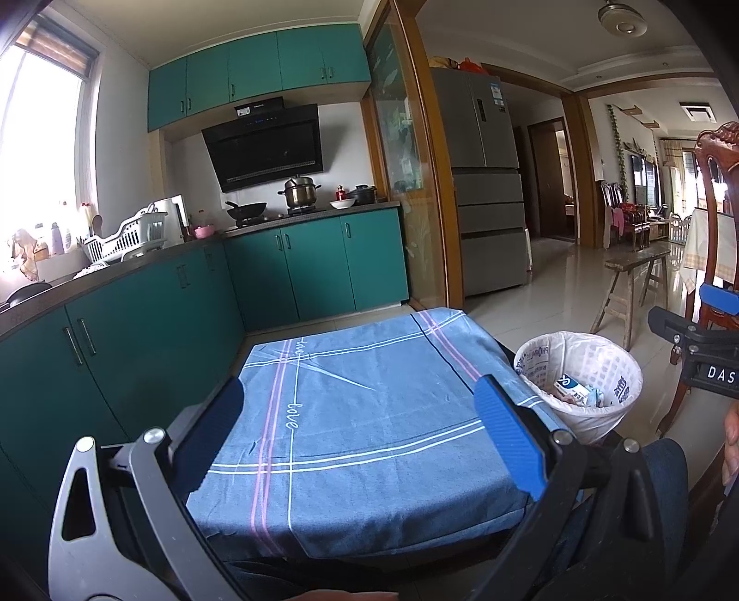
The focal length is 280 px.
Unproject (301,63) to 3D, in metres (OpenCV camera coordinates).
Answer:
(-0.433, -1.799, 1.597)

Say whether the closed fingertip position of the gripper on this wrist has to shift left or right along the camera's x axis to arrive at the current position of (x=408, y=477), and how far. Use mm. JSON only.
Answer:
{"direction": "right", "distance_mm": 60}

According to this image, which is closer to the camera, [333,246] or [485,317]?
[485,317]

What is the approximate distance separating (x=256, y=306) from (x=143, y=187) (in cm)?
129.2

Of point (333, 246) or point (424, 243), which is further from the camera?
point (333, 246)

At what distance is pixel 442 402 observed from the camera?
408 mm

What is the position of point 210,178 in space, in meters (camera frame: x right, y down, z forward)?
(-1.299, -1.044, 2.097)

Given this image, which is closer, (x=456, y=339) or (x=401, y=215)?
(x=456, y=339)

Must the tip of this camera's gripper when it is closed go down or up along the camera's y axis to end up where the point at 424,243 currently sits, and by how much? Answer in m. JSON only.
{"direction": "up", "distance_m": 0.373}

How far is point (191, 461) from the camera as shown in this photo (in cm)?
7.0

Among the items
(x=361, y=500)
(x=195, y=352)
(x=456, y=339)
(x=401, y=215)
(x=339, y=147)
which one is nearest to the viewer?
(x=361, y=500)

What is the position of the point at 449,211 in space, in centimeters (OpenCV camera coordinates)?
(52.8, -49.4, 153.2)

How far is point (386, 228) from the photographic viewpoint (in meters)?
2.015

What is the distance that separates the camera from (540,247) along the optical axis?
3506mm

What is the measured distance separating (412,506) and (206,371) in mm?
1253

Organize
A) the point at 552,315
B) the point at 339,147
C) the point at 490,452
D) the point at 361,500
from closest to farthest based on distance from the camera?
the point at 361,500 < the point at 490,452 < the point at 552,315 < the point at 339,147

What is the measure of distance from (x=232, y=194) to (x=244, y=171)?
0.239 metres

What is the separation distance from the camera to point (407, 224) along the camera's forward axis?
6.338 feet

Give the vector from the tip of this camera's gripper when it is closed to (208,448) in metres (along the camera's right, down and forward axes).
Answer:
(-0.053, 0.019, -0.050)

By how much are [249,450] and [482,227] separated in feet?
6.847

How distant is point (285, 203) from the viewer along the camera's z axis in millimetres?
2248

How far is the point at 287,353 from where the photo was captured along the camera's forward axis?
25.58 inches

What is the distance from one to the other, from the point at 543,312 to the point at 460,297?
0.639 m

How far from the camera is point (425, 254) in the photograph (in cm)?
175.3

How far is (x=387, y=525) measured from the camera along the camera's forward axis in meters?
0.238

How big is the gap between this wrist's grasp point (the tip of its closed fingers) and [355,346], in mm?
519

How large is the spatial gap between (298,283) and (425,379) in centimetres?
164.2
